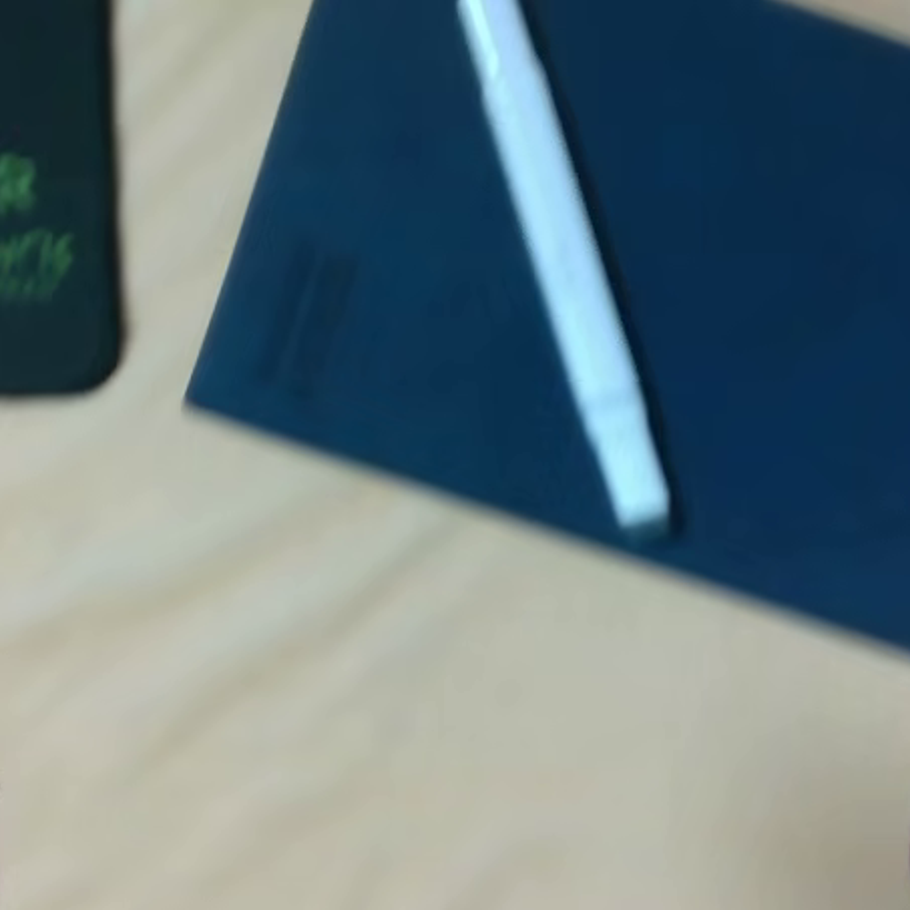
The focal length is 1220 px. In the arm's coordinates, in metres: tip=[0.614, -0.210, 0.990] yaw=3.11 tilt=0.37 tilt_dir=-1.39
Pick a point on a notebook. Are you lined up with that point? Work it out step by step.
Notebook: pixel (818, 195)
Going straight down, the gripper lands at: (454, 555)
Offset right in the picture ≈ 0.098 m
Offset up in the picture ≈ 0.101 m
Picture right, in the arm's axes = (cos(yaw), sin(yaw)) = (cos(3.11), sin(3.11)) = (-1.000, 0.032)
Picture up, in the arm's axes = (-sin(yaw), cos(yaw)) = (-0.032, -1.000)
Move = offset right · picture right + offset up · picture up = 0.098 · (-1.000, 0.032) + 0.101 · (-0.032, -1.000) = (-0.101, -0.098) m
New position = tip + move = (0.614, -0.210) + (-0.101, -0.098) = (0.513, -0.308) m
Distance to move = √((-0.101)² + (-0.098)²) = 0.141 m
Lined up (within 0.02 m)? 0.141 ≥ 0.02, so no
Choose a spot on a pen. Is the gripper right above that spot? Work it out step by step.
Pen: pixel (533, 151)
Going straight down, the gripper lands at: (454, 555)
Offset right in the picture ≈ 0.020 m
Offset up in the picture ≈ 0.112 m
Picture right, in the arm's axes = (cos(yaw), sin(yaw)) = (cos(3.11), sin(3.11)) = (-1.000, 0.032)
Picture up, in the arm's axes = (-sin(yaw), cos(yaw)) = (-0.032, -1.000)
Move = offset right · picture right + offset up · picture up = 0.020 · (-1.000, 0.032) + 0.112 · (-0.032, -1.000) = (-0.024, -0.111) m
New position = tip + move = (0.614, -0.210) + (-0.024, -0.111) = (0.590, -0.321) m
Distance to move = √((-0.024)² + (-0.111)²) = 0.114 m
Lined up (within 0.02 m)? 0.114 ≥ 0.02, so no
